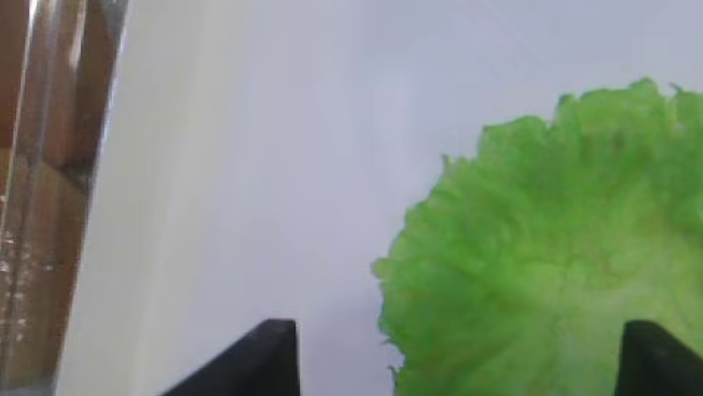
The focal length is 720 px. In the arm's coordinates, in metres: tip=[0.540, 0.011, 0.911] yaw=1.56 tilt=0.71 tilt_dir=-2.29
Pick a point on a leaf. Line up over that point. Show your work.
Leaf: at (618, 249)
Spot straight below the gripper: (575, 348)
Error right in the image: about 0.010 m
Error up in the image: about 0.022 m
Image right, in the arm's axes = (cos(yaw), sin(yaw)) = (cos(1.56), sin(1.56)) = (0.011, 1.000)
Image up, in the arm's axes = (-sin(yaw), cos(yaw)) = (-1.000, 0.011)
Move = error right * image right + error up * image up = 0.010 * (0.011, 1.000) + 0.022 * (-1.000, 0.011) = (-0.022, 0.010) m
New position = tip + move = (0.540, 0.011) + (-0.022, 0.010) = (0.518, 0.021) m
Length of the move = sqrt((-0.022)^2 + 0.010^2) = 0.024 m
Lined up to begin with (within 0.02 m)? 0.024 >= 0.02, so no
